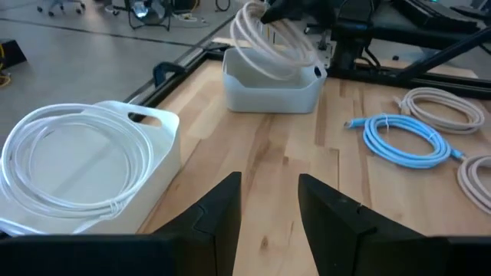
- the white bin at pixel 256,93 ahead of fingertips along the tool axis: 14.6 inches
